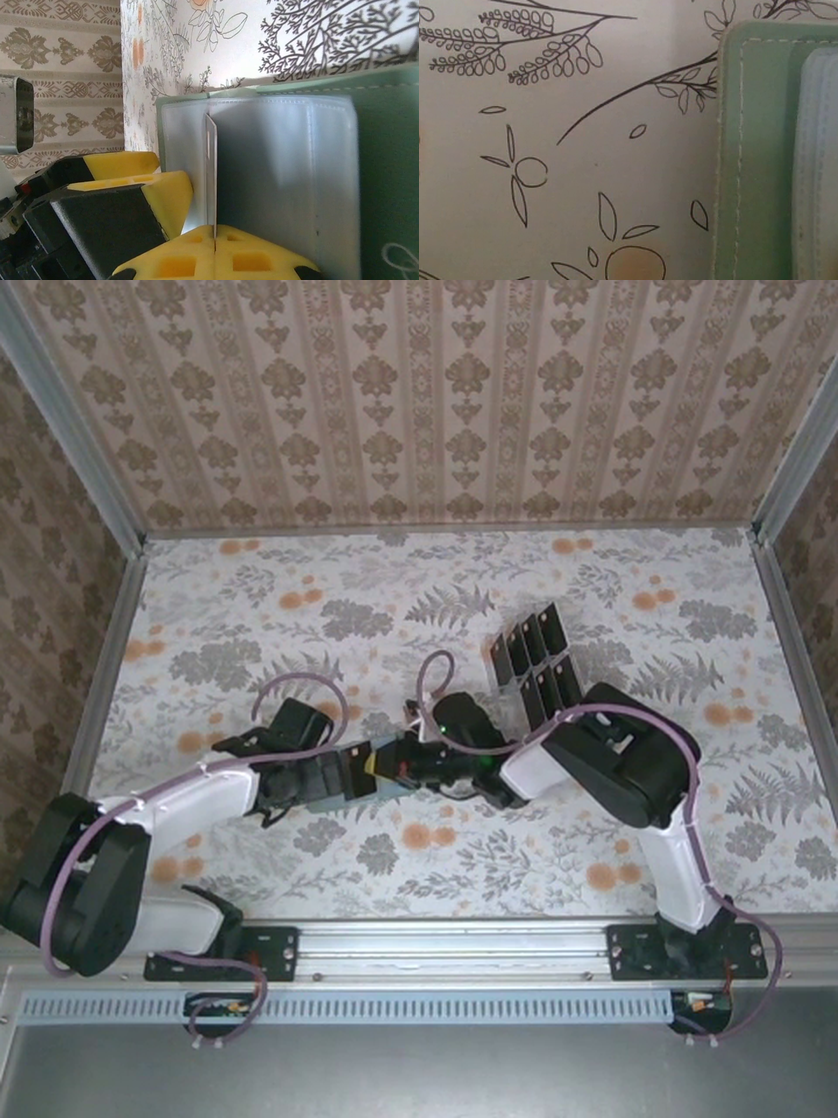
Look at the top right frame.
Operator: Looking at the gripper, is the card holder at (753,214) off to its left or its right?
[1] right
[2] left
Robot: 1
